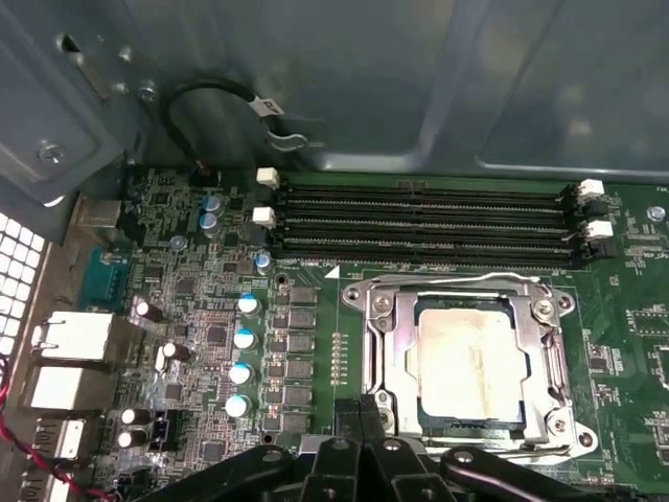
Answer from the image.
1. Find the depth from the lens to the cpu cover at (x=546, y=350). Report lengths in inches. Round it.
7 in
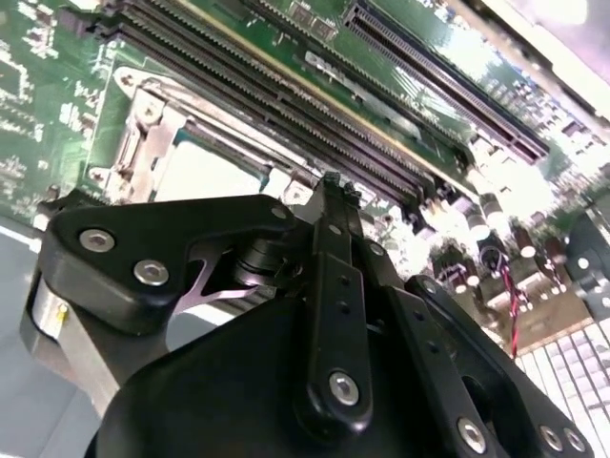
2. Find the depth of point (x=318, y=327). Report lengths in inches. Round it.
3 in
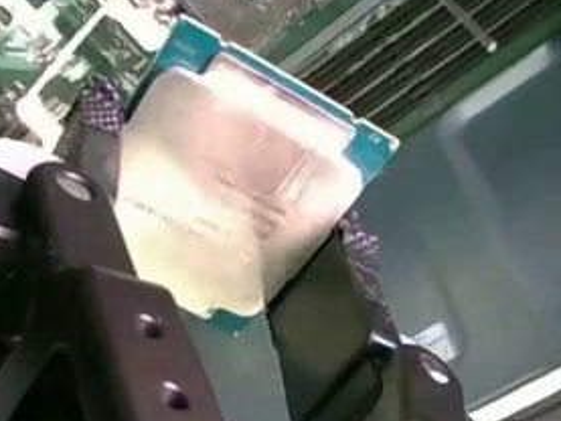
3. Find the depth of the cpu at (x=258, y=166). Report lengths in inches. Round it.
6 in
